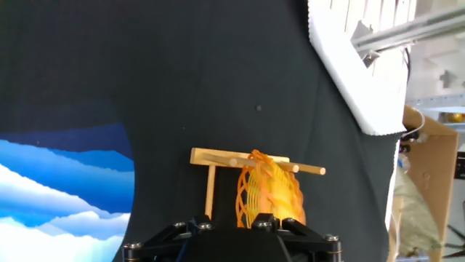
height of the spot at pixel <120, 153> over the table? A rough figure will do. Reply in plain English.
Its height is 0 cm.
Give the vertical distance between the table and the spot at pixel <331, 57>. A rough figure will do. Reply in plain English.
Its height is 2 cm.
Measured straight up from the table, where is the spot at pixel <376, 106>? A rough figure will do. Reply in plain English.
It's 4 cm up.
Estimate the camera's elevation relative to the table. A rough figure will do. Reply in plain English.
It's 43 cm up.
